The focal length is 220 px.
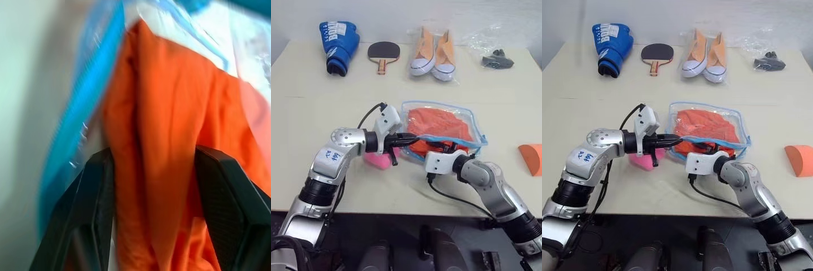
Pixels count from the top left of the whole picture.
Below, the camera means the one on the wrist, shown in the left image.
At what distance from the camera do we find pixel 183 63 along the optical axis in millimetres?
100

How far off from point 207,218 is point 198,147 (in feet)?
0.088

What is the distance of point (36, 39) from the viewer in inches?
3.74

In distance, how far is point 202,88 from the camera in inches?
3.97

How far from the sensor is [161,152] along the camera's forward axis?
0.085 m

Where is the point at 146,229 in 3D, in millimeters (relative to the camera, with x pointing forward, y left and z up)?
(86, -4, -36)

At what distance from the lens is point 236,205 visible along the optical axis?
0.062m

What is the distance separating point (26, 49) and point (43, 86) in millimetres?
18

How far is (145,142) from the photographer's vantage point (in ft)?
0.278

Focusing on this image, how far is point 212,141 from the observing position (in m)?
0.102

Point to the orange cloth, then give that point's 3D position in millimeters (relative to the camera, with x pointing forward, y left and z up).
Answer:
(165,113), at (91, -12, 9)

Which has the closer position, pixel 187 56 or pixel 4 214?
pixel 4 214

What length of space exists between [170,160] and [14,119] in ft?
0.195

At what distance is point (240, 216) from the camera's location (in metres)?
0.060

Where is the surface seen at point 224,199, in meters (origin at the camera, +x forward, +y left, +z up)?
(0.068, -0.027, -0.020)

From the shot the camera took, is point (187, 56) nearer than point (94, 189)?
No

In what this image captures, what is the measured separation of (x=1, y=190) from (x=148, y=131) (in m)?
0.054
